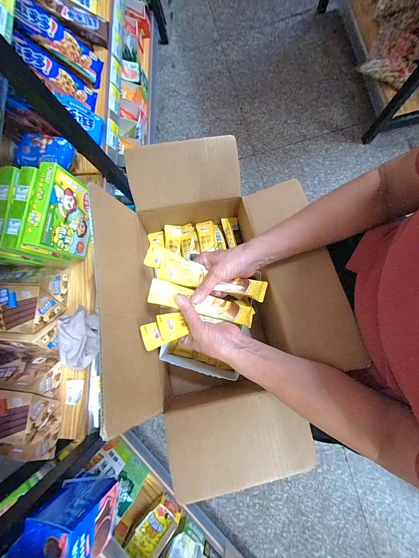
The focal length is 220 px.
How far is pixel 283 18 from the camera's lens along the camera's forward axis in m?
1.040

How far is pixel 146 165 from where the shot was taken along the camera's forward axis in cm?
38.9

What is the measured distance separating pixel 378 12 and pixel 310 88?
29.8 centimetres

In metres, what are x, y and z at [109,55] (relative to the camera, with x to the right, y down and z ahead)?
(-0.280, -0.631, 0.633)

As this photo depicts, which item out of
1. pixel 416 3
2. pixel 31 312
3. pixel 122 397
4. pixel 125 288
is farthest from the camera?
pixel 416 3

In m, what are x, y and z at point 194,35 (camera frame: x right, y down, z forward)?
(-0.068, -1.173, 1.075)

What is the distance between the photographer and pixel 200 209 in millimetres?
462

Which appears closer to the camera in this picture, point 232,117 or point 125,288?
point 125,288

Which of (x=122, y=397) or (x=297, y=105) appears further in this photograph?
(x=297, y=105)

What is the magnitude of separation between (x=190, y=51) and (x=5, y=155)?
0.971 metres

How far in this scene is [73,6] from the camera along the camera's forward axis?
58.9 cm

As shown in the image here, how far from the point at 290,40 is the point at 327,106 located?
15.32 inches

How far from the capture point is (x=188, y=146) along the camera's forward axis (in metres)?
0.382

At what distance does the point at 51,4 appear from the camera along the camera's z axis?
56.3cm

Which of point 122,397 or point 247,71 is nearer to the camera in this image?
point 122,397

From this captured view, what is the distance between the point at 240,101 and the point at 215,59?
0.248 meters

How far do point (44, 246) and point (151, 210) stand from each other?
23.0cm

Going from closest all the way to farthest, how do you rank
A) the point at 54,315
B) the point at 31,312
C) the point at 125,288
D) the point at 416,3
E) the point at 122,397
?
the point at 122,397 < the point at 125,288 < the point at 31,312 < the point at 54,315 < the point at 416,3

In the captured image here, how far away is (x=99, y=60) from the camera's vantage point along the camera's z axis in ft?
2.036

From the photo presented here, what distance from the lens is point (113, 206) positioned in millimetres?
363

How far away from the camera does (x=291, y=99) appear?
1.000m

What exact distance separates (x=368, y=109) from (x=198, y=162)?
3.261 ft

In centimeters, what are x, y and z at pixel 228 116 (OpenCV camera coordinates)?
(9.1, -73.6, 100.8)
